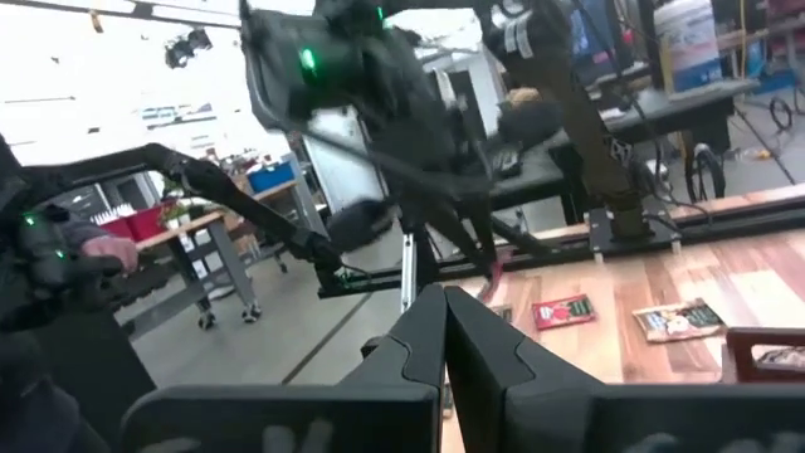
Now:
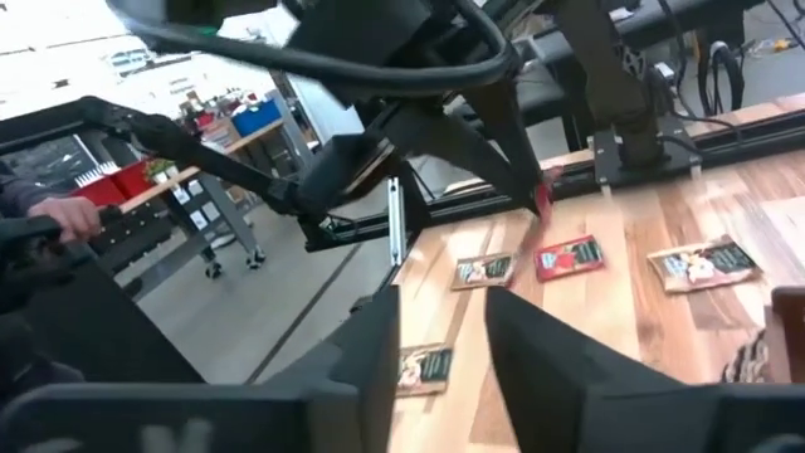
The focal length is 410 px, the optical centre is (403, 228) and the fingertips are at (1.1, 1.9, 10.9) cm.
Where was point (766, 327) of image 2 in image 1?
[722, 361]
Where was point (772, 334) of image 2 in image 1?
[726, 364]
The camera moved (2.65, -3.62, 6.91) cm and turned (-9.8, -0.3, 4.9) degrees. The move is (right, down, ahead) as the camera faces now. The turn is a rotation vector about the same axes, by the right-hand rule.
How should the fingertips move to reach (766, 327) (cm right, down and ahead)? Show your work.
In image 1: (722, 361)
Lens distortion: small
Without the rotation = (722, 361) rotated by (9.8, 0.3, -4.9) degrees = (722, 261)
Parallax in y = 261 − 327 = -66 px
Pixels from centre = 261 − 228 = 33 px
Depth = (focal length × move down − pixels from centre × move ahead) ÷ parallax = (410 × (-3.62) − 33 × 6.91) ÷ (-66) = (-1484.2 − 228.03) ÷ (-66) = -1712.23 ÷ (-66) = 25.9 cm
Right of the camera ≈ 23.2 cm
Down from the camera ≈ 6.3 cm
Offset = (right, down, depth) − fingertips = (23.2, 6.3, 25.9) − (1.1, 1.9, 10.9) = (22.1, 4.4, 15.0) cm
Between the fingers? no
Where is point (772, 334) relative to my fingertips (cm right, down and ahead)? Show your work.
In image 1: (726, 364)
Lens distortion: small
Without the rotation = (726, 364) rotated by (9.8, 0.3, -4.9) degrees = (725, 263)
Parallax in y = 263 − 334 = -71 px
Pixels from centre = 263 − 228 = 35 px
Depth = (focal length × move down − pixels from centre × move ahead) ÷ parallax = (410 × (-3.62) − 35 × 6.91) ÷ (-71) = (-1484.2 − 241.85) ÷ (-71) = -1726.05 ÷ (-71) = 24.3 cm
Right of the camera ≈ 22.2 cm
Down from the camera ≈ 6.3 cm
Offset = (right, down, depth) − fingertips = (22.2, 6.3, 24.3) − (1.1, 1.9, 10.9) = (21.1, 4.4, 13.4) cm
Between the fingers? no
